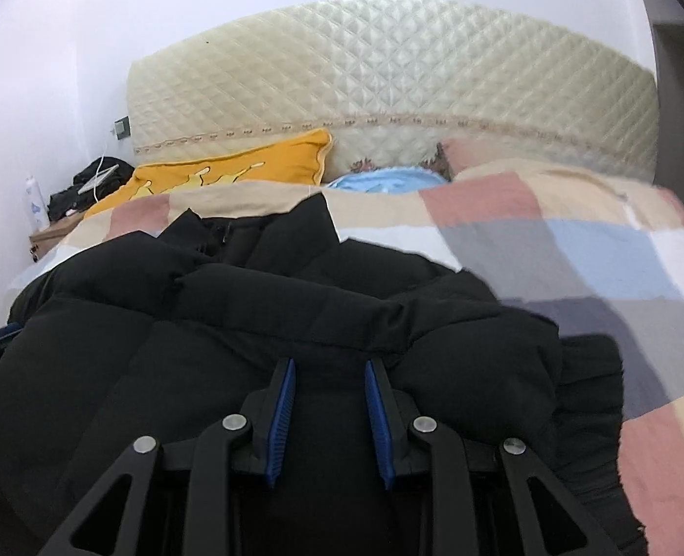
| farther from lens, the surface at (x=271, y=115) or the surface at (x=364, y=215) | surface at (x=271, y=115) |
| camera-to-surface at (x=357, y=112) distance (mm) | 668 |
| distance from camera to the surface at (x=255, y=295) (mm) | 133 |
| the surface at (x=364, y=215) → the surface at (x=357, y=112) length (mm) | 378 |
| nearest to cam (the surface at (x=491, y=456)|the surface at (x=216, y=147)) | surface at (x=491, y=456) |
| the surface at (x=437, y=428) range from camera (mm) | 72 |
